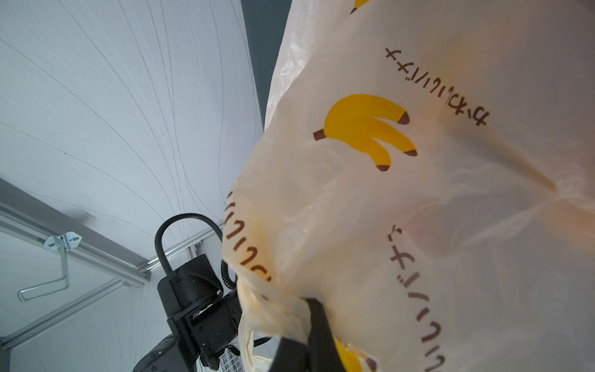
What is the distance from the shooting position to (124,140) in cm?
50.0

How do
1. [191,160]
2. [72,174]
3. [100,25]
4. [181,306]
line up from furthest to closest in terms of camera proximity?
[191,160] > [72,174] > [100,25] > [181,306]

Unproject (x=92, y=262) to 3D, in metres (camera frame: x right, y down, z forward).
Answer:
(-0.566, 0.198, 0.606)

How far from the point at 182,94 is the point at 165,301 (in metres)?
0.420

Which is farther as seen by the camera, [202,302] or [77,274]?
[77,274]

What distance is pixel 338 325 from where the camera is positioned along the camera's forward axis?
0.094m

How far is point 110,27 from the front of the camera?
37.1 cm

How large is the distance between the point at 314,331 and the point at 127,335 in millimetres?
941

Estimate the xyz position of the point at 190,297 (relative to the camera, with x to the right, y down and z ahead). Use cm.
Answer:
(-15.4, 15.1, 31.4)

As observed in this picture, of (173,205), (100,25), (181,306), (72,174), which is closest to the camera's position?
(181,306)

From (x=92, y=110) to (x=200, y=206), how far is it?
421 millimetres

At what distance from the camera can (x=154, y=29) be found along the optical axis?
40.3cm

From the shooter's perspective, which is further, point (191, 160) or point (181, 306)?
point (191, 160)

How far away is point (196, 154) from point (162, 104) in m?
0.166

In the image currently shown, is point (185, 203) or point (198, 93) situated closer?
point (198, 93)

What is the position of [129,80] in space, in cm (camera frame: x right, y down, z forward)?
(-34.1, -20.0, 43.2)

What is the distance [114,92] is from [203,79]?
175 mm

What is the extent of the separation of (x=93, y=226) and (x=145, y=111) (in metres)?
0.355

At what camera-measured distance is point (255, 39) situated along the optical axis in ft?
1.496

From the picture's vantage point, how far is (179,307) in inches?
12.15

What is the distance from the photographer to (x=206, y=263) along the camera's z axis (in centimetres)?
34.8

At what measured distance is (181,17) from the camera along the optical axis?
41.3 centimetres

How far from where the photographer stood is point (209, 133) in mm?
618
